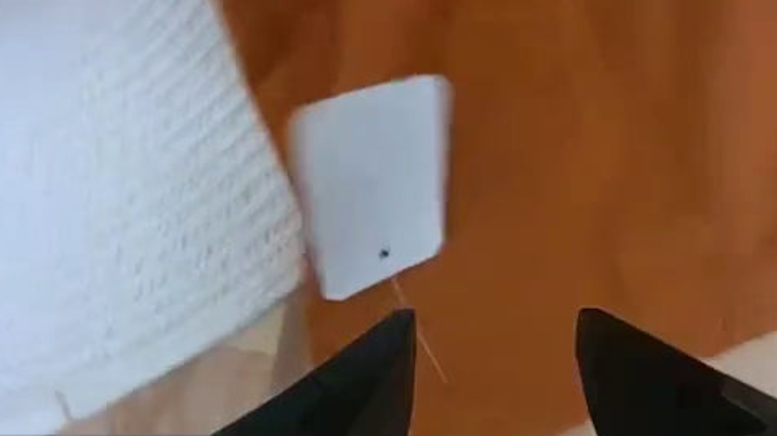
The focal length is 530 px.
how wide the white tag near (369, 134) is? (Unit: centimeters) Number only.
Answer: 3.8
